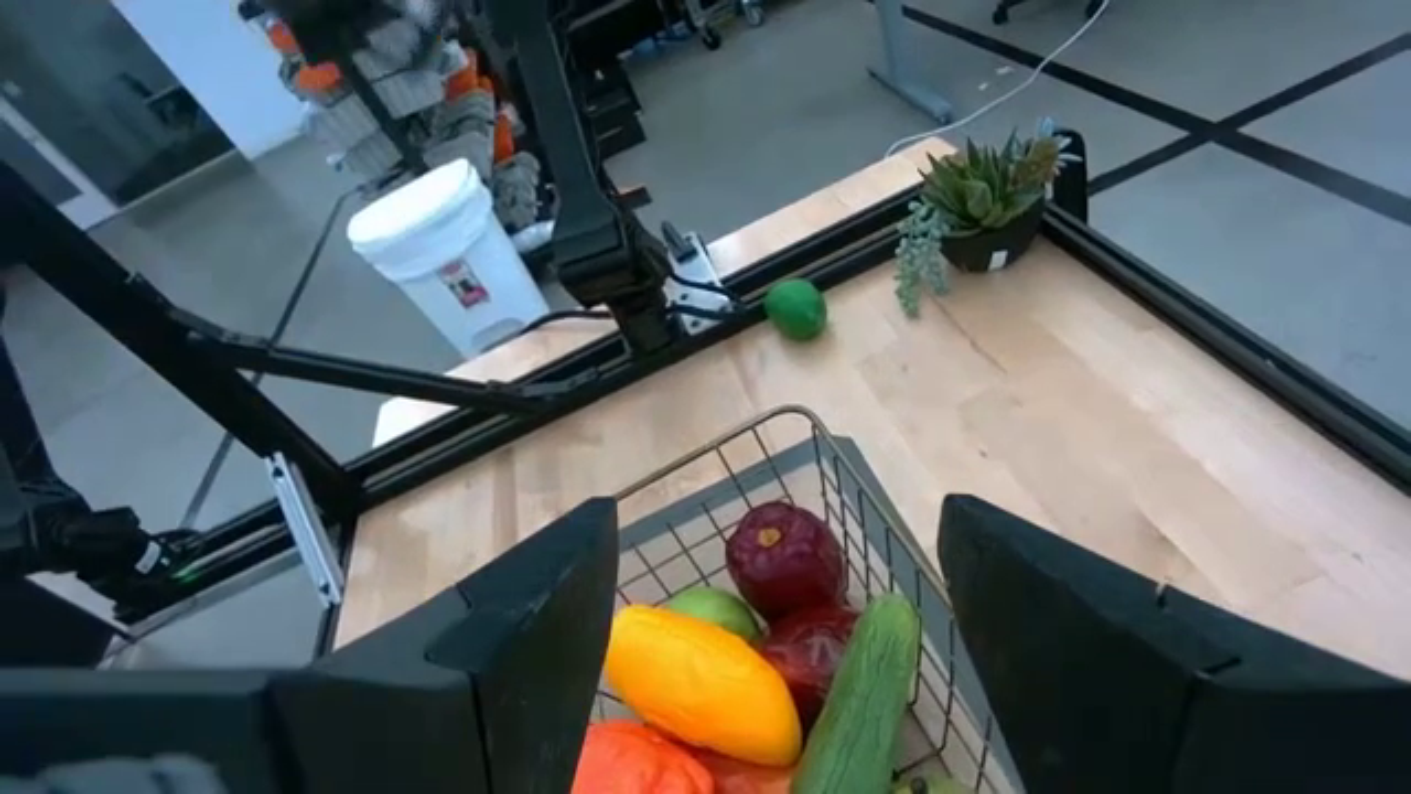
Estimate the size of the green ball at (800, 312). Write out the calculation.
Actual size ≈ 5.8 cm
Edges: (774, 286), (820, 331)
Size in pixels = √((820 − 774)² + (331 − 286)²) = 64 px
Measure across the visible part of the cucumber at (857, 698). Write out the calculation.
Actual size ≈ 3.2 cm
Edges: (832, 689), (902, 715)
Size in pixels = √((902 − 832)² + (715 − 689)²) = 75 px
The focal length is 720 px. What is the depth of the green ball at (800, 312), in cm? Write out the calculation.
Depth = focal length × actual size / size in pixels = 720 × 5.8 / 64 = 65.2 cm
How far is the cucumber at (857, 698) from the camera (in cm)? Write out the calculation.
Depth = focal length × actual size / size in pixels = 720 × 3.2 / 75 = 30.7 cm
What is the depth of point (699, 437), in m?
0.624
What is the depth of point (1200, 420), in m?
0.456
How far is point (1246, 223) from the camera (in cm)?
166.0
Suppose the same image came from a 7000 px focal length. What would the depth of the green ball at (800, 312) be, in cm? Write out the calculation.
Depth = focal length × actual size / size in pixels = 7000 × 5.8 / 64 = 634.4 cm
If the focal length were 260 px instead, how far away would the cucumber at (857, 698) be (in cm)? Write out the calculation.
Depth = focal length × actual size / size in pixels = 260 × 3.2 / 75 = 11.1 cm
